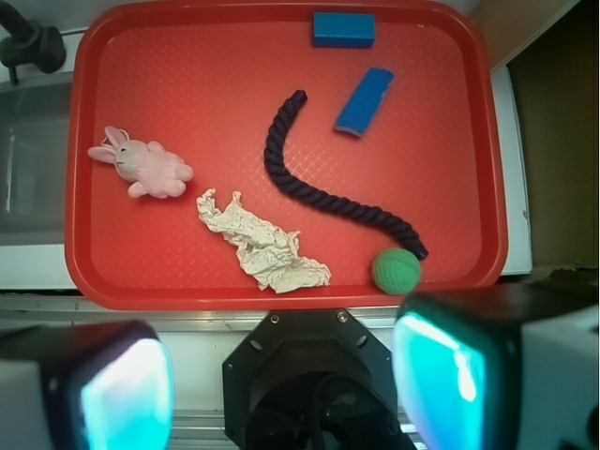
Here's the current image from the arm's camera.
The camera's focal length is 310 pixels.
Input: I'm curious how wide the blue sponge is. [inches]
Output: Close to 1.1 inches.
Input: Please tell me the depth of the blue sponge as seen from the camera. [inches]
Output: Somewhere near 11.0 inches.
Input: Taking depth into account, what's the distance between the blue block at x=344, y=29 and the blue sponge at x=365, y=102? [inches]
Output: My estimate is 3.2 inches.
